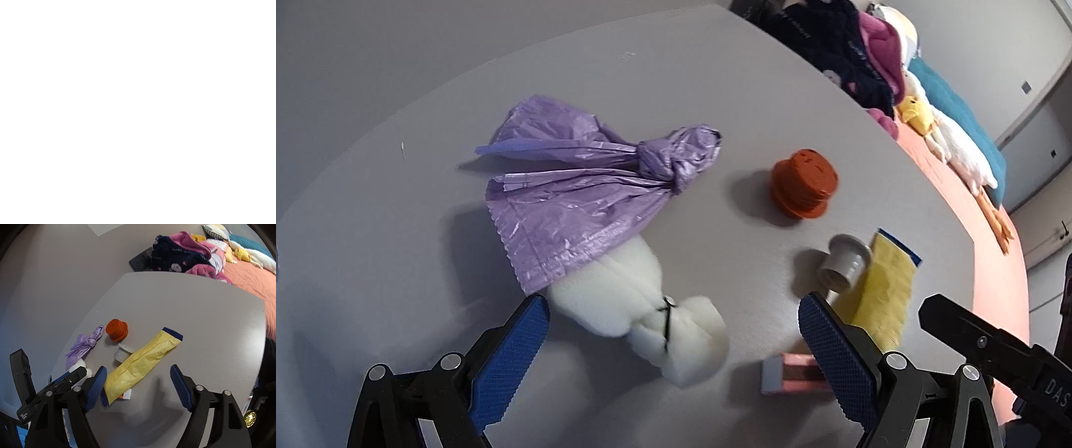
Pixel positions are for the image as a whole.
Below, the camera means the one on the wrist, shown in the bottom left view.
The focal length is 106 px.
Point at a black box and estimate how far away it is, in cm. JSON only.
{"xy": [140, 261], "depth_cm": 39.9}
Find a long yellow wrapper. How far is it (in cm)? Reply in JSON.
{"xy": [143, 360], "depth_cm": 14.1}
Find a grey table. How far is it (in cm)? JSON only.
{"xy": [207, 320], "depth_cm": 14.7}
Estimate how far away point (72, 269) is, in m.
0.253
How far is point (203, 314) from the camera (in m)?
0.155
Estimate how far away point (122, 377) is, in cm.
13.4
